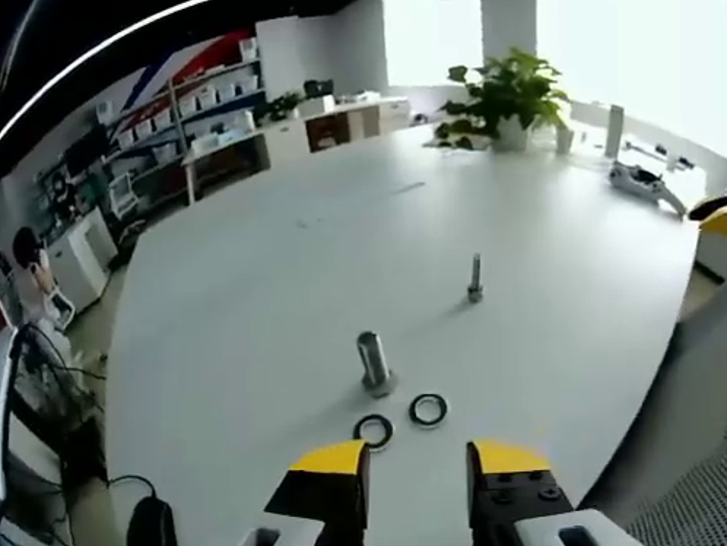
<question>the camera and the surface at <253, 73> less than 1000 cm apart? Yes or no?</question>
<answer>yes</answer>
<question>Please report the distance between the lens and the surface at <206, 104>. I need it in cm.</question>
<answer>The surface at <206, 104> sits about 407.1 cm away.</answer>
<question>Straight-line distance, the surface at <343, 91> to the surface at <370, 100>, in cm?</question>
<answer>Roughly 225.6 cm in a straight line.</answer>
